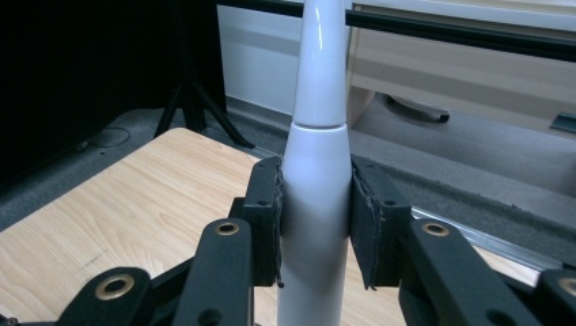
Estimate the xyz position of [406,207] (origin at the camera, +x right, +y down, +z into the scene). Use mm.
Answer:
(29, 11, 73)

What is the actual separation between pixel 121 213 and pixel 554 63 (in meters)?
1.353

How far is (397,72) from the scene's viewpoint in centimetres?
126.9

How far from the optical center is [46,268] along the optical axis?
364mm

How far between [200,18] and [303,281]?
146.5 cm

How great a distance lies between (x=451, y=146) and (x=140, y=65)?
1.705 m

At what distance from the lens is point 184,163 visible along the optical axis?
523mm

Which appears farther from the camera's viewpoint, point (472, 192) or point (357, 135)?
point (357, 135)

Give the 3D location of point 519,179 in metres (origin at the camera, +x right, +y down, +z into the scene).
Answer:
(1.097, 0.082, 1.384)

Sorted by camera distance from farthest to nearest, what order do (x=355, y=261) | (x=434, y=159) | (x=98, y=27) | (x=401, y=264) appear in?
(x=434, y=159) → (x=98, y=27) → (x=355, y=261) → (x=401, y=264)

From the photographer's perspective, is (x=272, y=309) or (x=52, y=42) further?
(x=52, y=42)

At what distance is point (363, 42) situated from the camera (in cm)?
127.2

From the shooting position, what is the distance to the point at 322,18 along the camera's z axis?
78 millimetres

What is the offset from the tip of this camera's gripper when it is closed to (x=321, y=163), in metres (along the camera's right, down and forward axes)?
(0.001, -0.006, -0.026)

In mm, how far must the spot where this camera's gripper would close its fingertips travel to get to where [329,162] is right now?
27

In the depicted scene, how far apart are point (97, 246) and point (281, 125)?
1357mm

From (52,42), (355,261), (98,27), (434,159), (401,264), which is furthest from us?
(434,159)

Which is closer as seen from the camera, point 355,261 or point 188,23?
point 355,261

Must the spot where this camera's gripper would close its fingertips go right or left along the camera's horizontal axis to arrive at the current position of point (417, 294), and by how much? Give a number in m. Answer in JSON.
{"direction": "right", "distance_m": 0.021}

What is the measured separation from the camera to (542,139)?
1.639 m

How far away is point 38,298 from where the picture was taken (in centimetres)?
33.6

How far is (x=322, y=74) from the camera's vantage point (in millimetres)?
82

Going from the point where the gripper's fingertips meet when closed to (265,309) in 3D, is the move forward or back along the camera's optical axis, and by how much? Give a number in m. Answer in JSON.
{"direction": "forward", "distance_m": 0.218}

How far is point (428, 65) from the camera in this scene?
1192 millimetres

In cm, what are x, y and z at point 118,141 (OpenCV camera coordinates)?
(-93.2, -11.5, 162.4)

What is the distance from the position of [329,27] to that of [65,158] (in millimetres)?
1831

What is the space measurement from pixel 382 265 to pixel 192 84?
155.1cm
